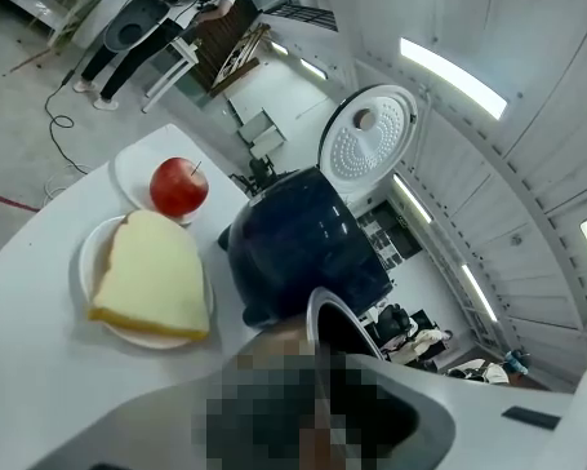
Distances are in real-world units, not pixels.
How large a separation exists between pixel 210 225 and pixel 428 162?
3662 millimetres

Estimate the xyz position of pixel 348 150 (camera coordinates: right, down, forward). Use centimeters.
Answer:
(11.4, -18.3, 39.3)

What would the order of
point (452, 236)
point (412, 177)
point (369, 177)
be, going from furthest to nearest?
1. point (412, 177)
2. point (452, 236)
3. point (369, 177)

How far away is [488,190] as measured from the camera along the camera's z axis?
1.764 meters

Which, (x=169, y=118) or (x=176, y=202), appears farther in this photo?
(x=169, y=118)

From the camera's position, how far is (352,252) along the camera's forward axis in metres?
0.229

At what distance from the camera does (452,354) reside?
327.3 cm

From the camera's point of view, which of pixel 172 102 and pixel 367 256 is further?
pixel 172 102

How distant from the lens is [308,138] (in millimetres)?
3844

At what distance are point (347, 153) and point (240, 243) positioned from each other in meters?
0.294

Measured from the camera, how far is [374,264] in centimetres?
23.5

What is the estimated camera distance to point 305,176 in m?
0.265

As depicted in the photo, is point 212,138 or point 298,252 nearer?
point 298,252

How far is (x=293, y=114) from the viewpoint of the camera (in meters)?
4.120

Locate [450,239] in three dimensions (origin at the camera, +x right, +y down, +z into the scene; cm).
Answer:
(295.6, 1.1, 298.3)

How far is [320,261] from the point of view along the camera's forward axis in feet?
0.757

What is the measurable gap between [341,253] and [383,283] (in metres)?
0.088

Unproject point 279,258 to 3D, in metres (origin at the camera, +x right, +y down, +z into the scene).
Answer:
(-0.018, 0.029, 0.241)

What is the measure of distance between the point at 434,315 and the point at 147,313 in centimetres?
536.9

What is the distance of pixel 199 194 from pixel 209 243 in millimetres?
100

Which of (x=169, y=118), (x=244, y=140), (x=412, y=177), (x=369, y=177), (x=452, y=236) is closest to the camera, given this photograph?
(x=369, y=177)

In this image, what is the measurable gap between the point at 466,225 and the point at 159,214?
3918 mm

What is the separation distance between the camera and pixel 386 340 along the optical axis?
7.273 feet
